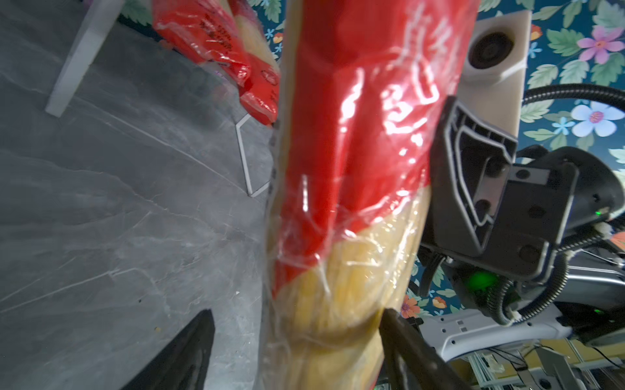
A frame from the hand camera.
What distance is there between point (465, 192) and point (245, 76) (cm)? About 19.8 centimetres apart.
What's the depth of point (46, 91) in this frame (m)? Approximately 0.235 metres.
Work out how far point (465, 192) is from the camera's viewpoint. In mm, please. Close to 98 millimetres.
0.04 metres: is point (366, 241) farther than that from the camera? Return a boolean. True
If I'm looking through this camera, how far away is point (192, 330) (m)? Roughly 0.079 metres from the viewpoint.
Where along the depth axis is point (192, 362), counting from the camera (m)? The depth is 0.074 metres.
